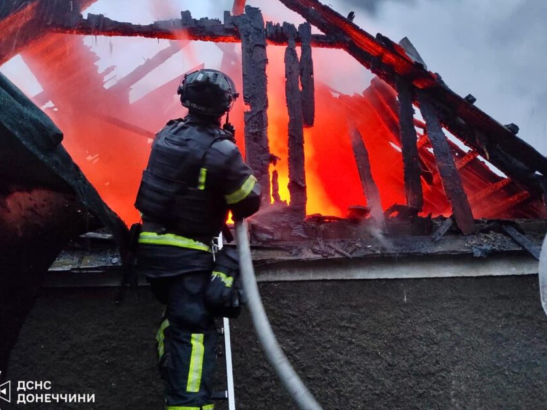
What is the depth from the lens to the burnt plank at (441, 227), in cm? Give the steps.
Edges: (452, 217), (433, 241)
Actual span parallel to the image plane ≈ 28.7 cm
Span in the image = √((452 − 433)² + (241 − 217)²) = 31 px
Focal length ≈ 440 px
Depth = focal length × actual span / span in the image = 440 × 28.7 / 31 = 407.4 cm
